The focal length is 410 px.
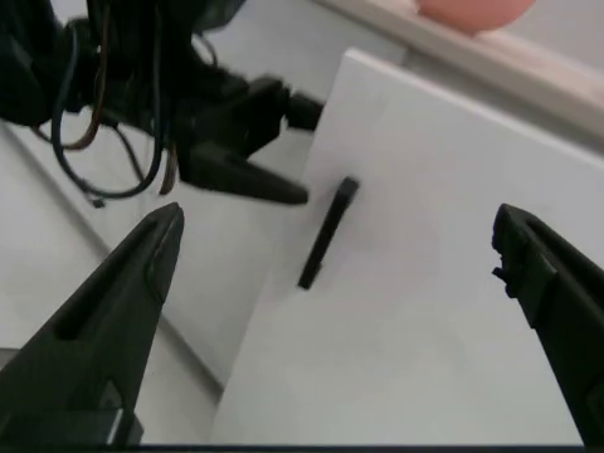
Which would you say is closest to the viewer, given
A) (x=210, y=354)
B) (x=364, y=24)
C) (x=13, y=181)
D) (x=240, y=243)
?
(x=364, y=24)

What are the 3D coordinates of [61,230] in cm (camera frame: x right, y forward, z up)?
(-62.0, 106.4, -1.2)

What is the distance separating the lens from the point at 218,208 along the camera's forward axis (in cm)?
62.8

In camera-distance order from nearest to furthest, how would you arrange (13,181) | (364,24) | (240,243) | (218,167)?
(218,167)
(364,24)
(240,243)
(13,181)

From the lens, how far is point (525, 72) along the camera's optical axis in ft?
0.96

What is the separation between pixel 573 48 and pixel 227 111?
2.550 feet

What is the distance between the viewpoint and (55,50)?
0.935 ft

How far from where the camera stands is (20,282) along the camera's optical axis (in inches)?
36.55

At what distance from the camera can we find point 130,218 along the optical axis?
0.85 m

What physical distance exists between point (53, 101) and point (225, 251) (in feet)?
1.23

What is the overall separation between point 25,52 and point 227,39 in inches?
11.19

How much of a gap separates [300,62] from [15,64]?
266 mm

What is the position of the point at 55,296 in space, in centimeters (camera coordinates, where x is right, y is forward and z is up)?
(-55.2, 92.8, -15.7)

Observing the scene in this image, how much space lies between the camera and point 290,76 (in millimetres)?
464

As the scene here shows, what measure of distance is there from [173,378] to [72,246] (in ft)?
1.48

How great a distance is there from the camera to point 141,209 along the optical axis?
80.7 cm

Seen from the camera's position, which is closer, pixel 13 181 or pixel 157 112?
pixel 157 112

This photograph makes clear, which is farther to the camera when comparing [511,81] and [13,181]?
[13,181]

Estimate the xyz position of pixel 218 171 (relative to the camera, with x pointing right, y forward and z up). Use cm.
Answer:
(-5.2, 25.3, 3.3)

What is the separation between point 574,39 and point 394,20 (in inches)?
24.00

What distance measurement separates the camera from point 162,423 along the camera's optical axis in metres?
0.77

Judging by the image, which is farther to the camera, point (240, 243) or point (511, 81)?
point (240, 243)

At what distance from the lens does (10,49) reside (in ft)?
0.88
